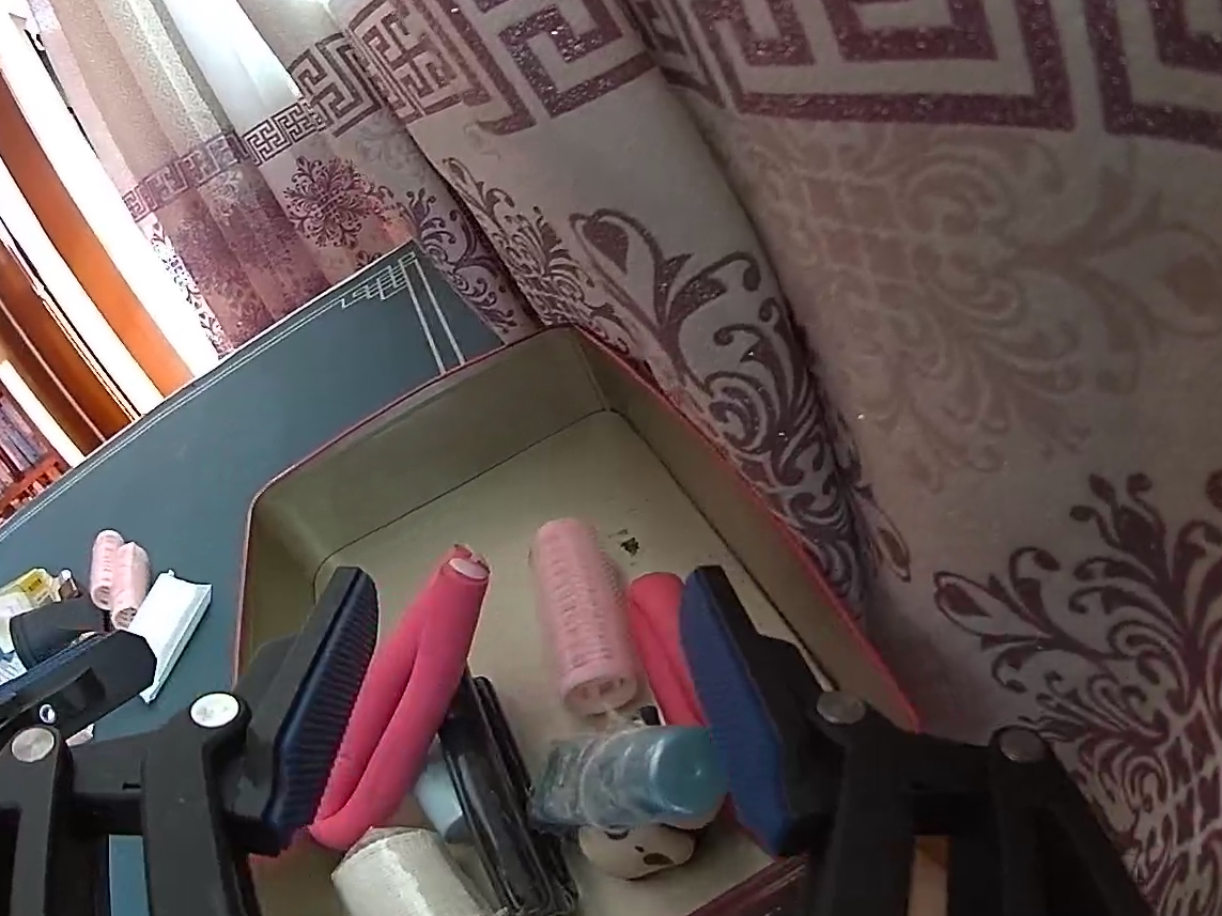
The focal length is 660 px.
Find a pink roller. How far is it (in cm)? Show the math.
Pixel: (577, 587)
Edge pixels: (544, 624), (624, 607)
Size in the image = sqrt((624 - 544)**2 + (624 - 607)**2) = 82 px
Actual size ~ 2.7 cm
Depth = focal length * actual size / size in the image = 660 * 2.7 / 82 = 21.7 cm
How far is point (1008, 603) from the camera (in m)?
0.095
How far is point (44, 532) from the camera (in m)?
0.565
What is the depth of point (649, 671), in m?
0.192
